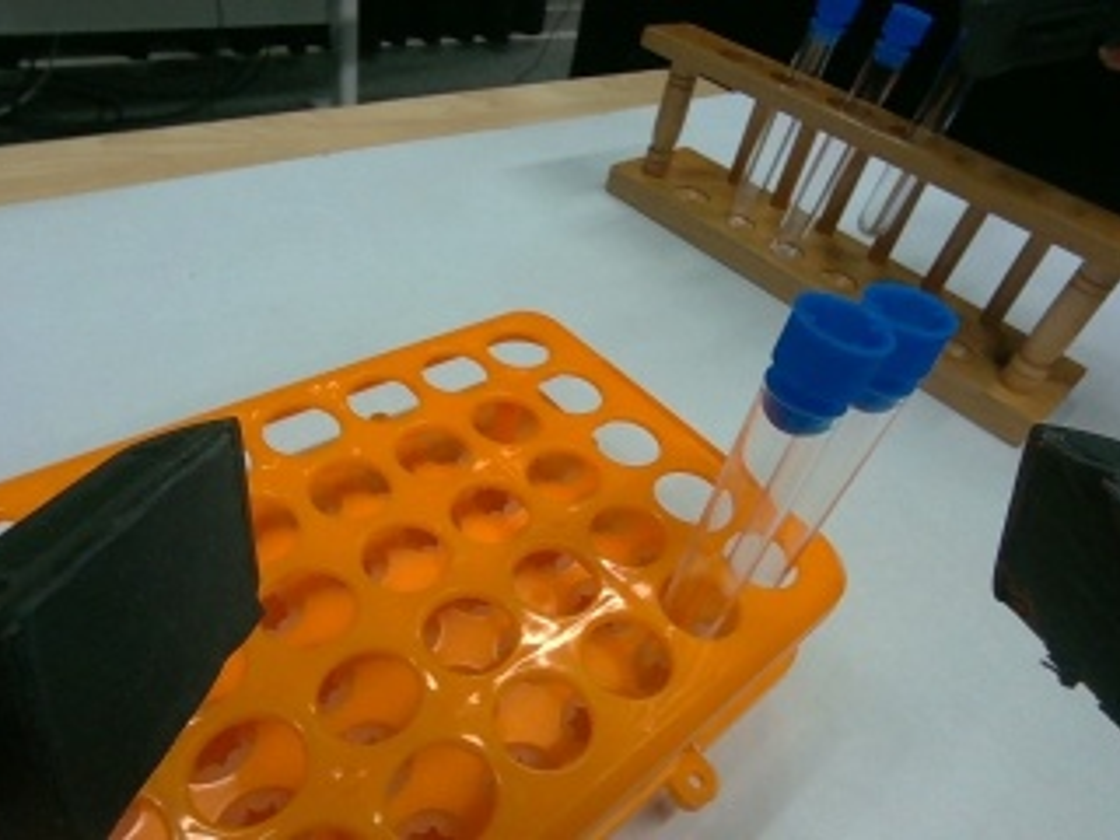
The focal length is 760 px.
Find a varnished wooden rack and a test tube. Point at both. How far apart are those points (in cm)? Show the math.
Varnished wooden rack: pixel (1002, 376), depth ≈ 31.7 cm
Test tube: pixel (834, 344), depth ≈ 11.2 cm
Difference in the image plane ≈ 14.7 cm
Depth difference = 31.7 − 11.2 = 20.5 cm
Straight-line distance = √(difference in the image plane² + depth difference²) = √(14.7² + 20.5²) = 25.2 cm
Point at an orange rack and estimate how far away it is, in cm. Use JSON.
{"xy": [467, 691], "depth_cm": 13.9}
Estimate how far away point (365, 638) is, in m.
0.144
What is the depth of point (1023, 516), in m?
0.081
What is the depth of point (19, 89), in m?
1.674
